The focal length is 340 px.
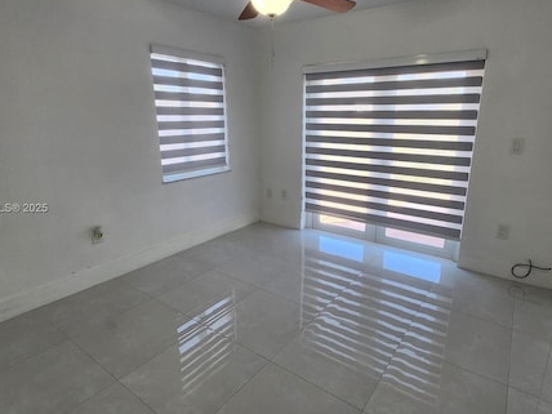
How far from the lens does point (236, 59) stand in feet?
12.1

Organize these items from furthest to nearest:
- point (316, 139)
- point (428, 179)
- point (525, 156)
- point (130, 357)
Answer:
point (316, 139) → point (428, 179) → point (525, 156) → point (130, 357)

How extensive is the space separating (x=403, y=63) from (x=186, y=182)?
236cm

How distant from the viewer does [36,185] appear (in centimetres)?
249

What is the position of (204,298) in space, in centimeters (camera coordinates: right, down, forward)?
(-55, 72, 266)

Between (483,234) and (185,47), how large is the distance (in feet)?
10.5

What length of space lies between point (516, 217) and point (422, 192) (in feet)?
2.60

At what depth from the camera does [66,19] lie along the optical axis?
8.09ft

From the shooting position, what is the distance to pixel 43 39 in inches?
93.6

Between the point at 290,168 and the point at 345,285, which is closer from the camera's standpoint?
the point at 345,285

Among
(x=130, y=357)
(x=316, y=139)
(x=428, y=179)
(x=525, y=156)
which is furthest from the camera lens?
(x=316, y=139)

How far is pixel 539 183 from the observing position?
2.54 meters

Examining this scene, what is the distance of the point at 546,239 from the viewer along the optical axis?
259cm

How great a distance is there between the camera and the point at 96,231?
9.37 feet

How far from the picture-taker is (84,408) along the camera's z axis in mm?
1722

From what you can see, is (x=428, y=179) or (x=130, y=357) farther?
(x=428, y=179)

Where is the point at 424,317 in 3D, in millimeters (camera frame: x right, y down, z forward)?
(1071, 792, 2337)

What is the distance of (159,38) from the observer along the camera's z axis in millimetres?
2991

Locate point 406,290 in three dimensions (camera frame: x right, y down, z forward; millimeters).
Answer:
(1087, 691, 2706)

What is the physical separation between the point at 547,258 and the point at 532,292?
0.30 m

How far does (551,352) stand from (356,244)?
76.5 inches

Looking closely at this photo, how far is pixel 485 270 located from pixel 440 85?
1689 millimetres

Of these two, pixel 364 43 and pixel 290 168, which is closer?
pixel 364 43
